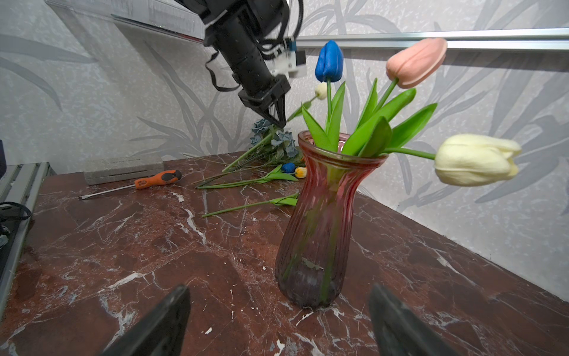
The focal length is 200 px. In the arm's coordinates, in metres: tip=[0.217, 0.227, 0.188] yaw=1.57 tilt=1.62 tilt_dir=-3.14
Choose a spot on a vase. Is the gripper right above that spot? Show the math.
Vase: pixel (317, 216)
Going straight down, the gripper lands: below the image
Error right in the image: about 0.055 m
Error up in the image: about 0.130 m
Image right, in the arm's axes = (cos(yaw), sin(yaw)) = (cos(1.57), sin(1.57)) = (0.001, 1.000)
Image up, in the arm's axes = (-sin(yaw), cos(yaw)) = (-1.000, 0.001)
Move = error right * image right + error up * image up = 0.055 * (0.001, 1.000) + 0.130 * (-1.000, 0.001) = (-0.130, 0.055) m
New position = tip + move = (0.217, 0.227) + (-0.130, 0.055) = (0.087, 0.282) m
Length of the move = sqrt((-0.130)^2 + 0.055^2) = 0.141 m
Lined up (within 0.02 m)? 0.141 >= 0.02, so no
